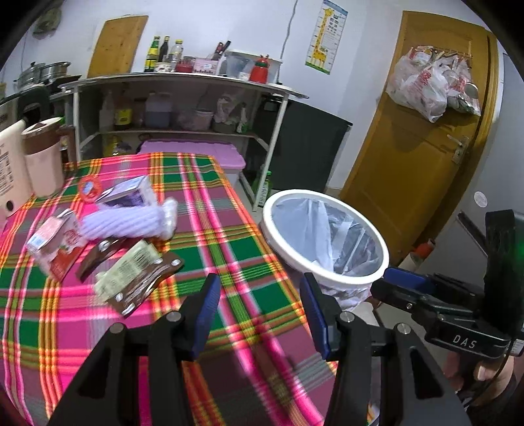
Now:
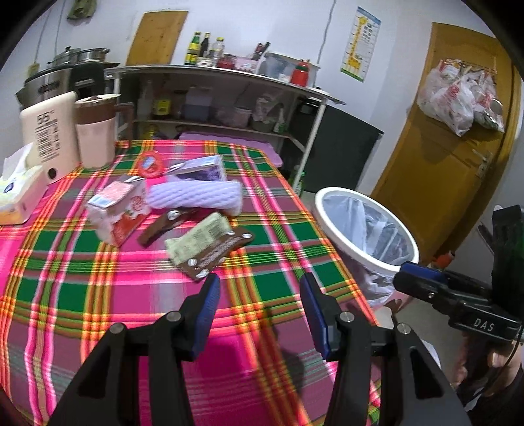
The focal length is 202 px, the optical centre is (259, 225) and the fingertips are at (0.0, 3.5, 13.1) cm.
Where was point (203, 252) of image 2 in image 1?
[130, 286]
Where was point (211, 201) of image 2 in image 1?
[133, 229]
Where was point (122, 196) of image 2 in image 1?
[54, 234]
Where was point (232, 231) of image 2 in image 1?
[160, 259]
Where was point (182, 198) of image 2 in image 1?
[109, 228]
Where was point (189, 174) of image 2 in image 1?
[116, 201]
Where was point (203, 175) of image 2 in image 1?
[128, 201]
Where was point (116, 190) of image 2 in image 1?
[49, 228]
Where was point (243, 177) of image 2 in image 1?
[185, 191]
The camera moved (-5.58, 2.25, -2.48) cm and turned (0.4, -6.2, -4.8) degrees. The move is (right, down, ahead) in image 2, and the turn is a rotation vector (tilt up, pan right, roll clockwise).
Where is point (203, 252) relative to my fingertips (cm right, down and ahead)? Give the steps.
Match in image 1: (130, 286)
Lens distortion: too large to triangulate
Depth by eye ≈ 19.9 cm
Right of the camera ≈ -5.6 cm
Down from the camera ≈ 2.8 cm
From the fingertips = (right, down, depth) - fingertips = (-5.6, 2.8, 19.9) - (0.0, 3.5, 13.1) = (-5.6, -0.7, 6.8) cm
Is that point where the fingertips would close? no
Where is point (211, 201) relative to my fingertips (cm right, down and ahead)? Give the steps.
Match in image 1: (133, 229)
Lens distortion: too large to triangulate
Depth by eye ≈ 21.4 cm
Right of the camera = (x - centre x) * depth / focal length = (211 - 259) * 21.4 / 202 = -5.1 cm
Down from the camera = (y - centre y) * depth / focal length = (201 - 225) * 21.4 / 202 = -2.5 cm
From the fingertips = (right, down, depth) - fingertips = (-5.1, -2.5, 21.4) - (0.0, 3.5, 13.1) = (-5.1, -6.0, 8.3) cm
Is that point where the fingertips would close? no
